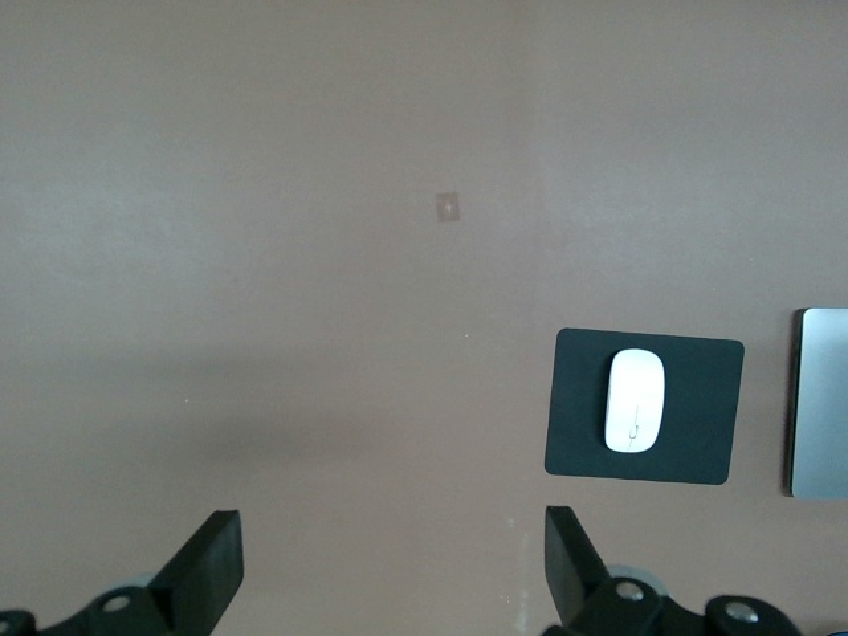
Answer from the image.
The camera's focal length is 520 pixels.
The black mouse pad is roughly 205 mm across.
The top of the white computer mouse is 22 mm above the table.
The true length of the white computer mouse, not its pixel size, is 111 mm.
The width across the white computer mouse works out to 60 mm.
